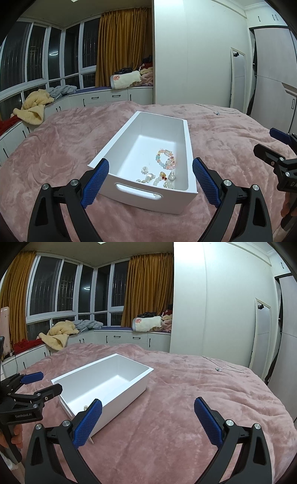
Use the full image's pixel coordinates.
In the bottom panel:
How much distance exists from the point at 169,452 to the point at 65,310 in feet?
8.844

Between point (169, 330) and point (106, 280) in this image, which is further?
point (106, 280)

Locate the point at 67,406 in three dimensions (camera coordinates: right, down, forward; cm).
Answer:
(-17.5, 8.7, 18.9)

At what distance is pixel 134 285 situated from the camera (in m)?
1.804

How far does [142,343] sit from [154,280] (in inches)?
52.59

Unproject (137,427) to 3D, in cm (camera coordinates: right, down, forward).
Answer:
(-3.2, 17.0, 28.3)

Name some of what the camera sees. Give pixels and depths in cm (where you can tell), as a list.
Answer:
- white cable [222, 368]
- white wardrobe [213, 307]: 105.8 cm

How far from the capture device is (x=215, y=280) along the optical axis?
905mm

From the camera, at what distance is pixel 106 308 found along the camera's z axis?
2375 mm

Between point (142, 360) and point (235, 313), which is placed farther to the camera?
point (235, 313)

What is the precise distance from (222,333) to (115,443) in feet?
4.846

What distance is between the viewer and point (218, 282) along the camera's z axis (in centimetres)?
90.2

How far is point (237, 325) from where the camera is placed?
3.473 ft

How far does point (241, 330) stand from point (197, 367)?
3.652ft

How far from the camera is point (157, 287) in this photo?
1.804 m

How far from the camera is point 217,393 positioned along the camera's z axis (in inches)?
16.56

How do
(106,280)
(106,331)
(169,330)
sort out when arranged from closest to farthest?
1. (169,330)
2. (106,331)
3. (106,280)

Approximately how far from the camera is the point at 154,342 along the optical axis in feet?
5.632
